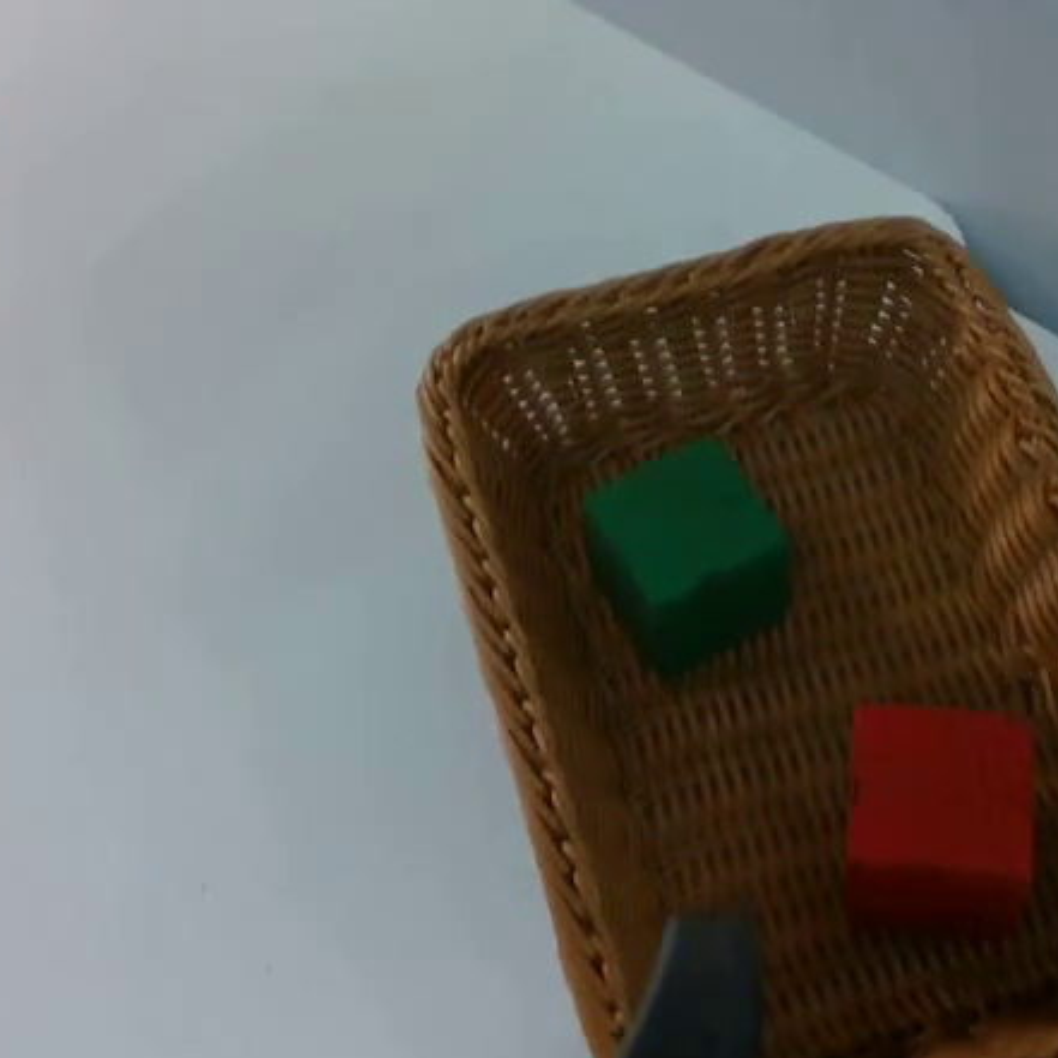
### How much is the width of the red cube at 936,812 in centimeters? Spell it out.
five centimetres

### Depth to the green cube at 689,552, please. (Unit: centimeters) Spell it out.
forty-four centimetres

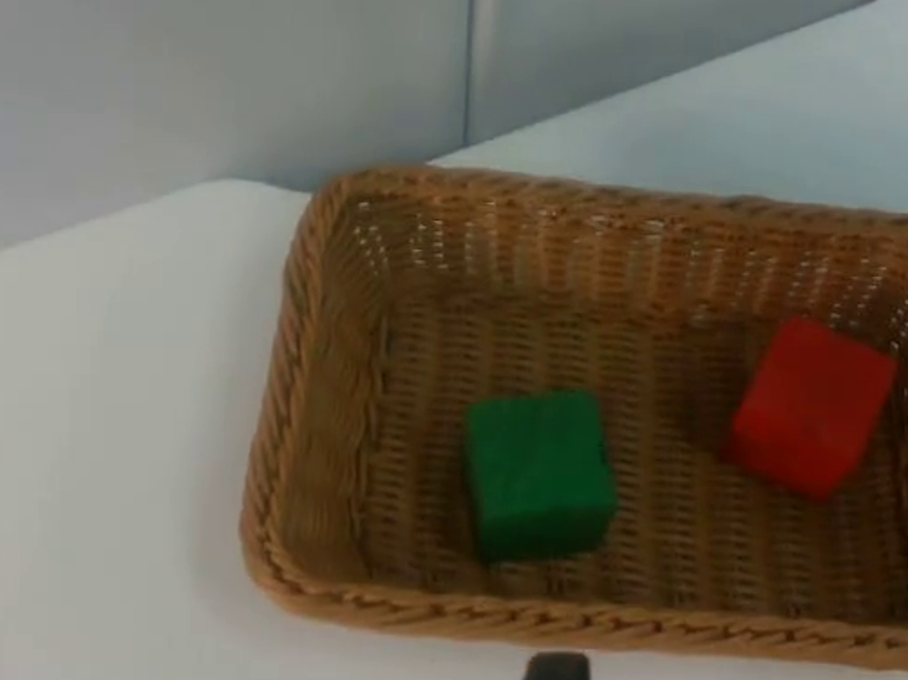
### Depth to the basket, please. (Unit: centimeters) Spell it out.
thirty-eight centimetres

